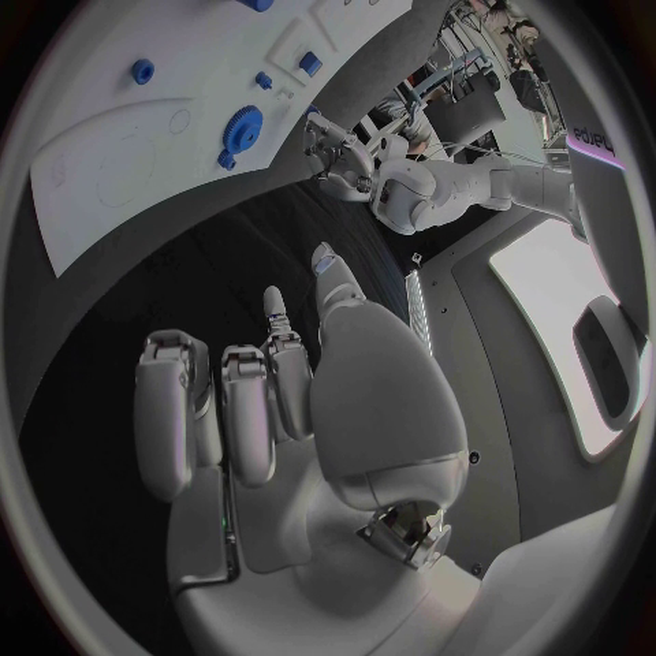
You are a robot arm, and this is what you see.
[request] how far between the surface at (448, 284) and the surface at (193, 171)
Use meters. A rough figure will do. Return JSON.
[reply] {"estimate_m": 2.5}
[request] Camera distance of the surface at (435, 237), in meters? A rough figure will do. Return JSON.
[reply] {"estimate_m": 2.4}
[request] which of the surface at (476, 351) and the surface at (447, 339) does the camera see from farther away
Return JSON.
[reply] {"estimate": "surface at (447, 339)"}
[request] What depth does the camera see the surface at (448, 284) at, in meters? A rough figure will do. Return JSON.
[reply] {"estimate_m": 2.0}
